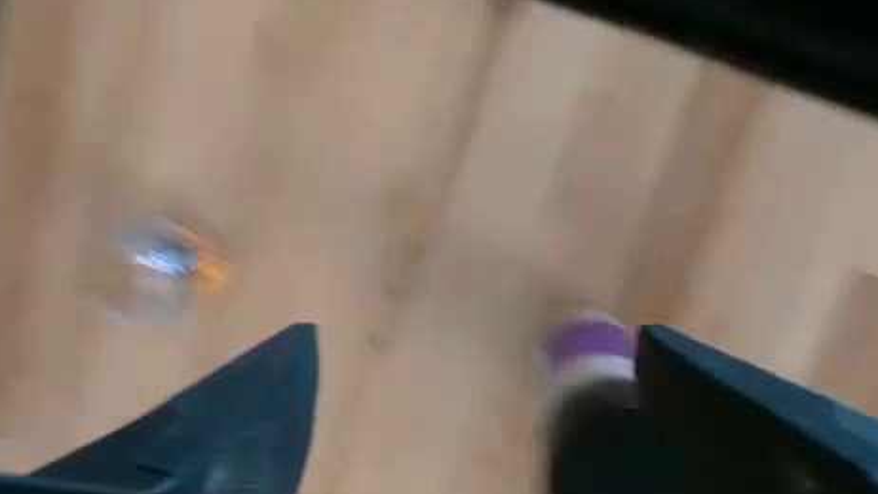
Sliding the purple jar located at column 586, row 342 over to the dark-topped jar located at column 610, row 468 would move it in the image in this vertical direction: down.
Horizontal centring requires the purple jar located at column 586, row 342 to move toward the left.
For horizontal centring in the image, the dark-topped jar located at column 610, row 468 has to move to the left.
